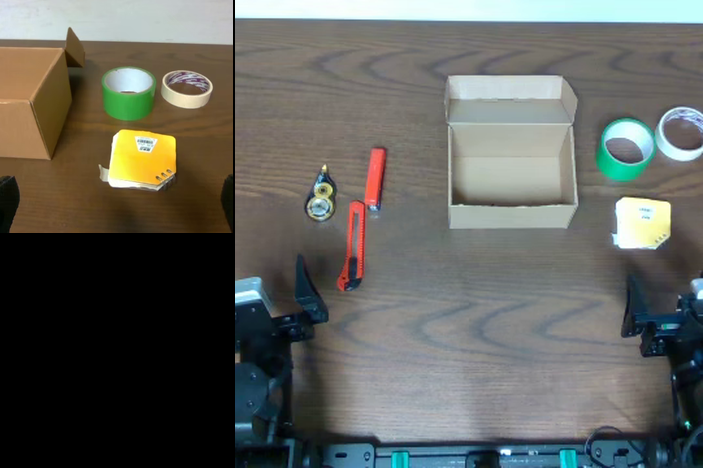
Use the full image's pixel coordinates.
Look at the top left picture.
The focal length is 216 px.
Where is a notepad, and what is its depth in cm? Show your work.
Location: (142, 159)
Opposite edges: (110, 157), (175, 162)
Apparent size = sqrt((175 - 110)^2 + (162 - 157)^2) = 65 px
Actual size: about 8.2 cm
Depth = focal length * actual size / apparent size = 216 * 8.2 / 65 = 27.2 cm
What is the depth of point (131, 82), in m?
0.399
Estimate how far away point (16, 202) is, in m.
0.097
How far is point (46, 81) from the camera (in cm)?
26.5
